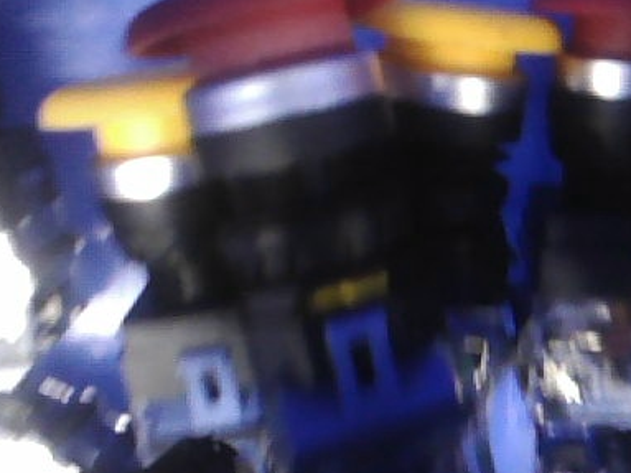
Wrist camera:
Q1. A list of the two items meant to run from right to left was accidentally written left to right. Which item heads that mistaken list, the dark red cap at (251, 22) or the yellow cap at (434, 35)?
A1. The dark red cap.

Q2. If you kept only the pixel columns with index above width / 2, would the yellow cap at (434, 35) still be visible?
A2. Yes.

